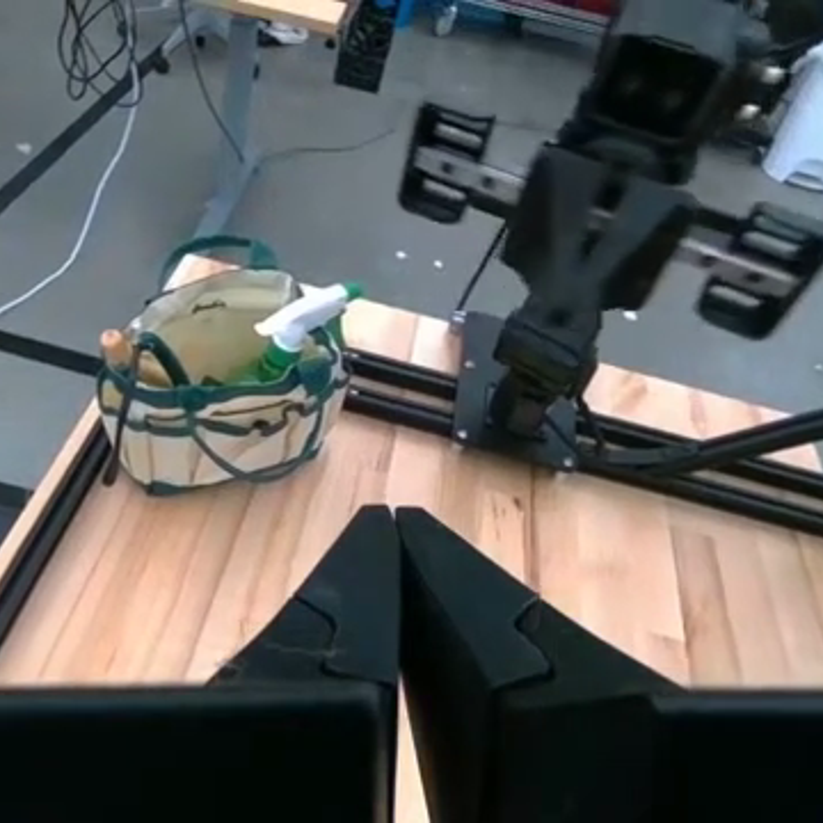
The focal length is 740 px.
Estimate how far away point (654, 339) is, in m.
2.40
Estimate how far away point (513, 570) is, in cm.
65.1
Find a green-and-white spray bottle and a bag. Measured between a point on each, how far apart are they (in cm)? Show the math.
Green-and-white spray bottle: pixel (305, 316), depth ≈ 59.2 cm
Bag: pixel (209, 430), depth ≈ 57.1 cm
Difference in the image plane ≈ 11.7 cm
Depth difference = 59.2 − 57.1 = 2.1 cm
Straight-line distance = √(difference in the image plane² + depth difference²) = √(11.7² + 2.1²) = 11.9 cm
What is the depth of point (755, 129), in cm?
357.6
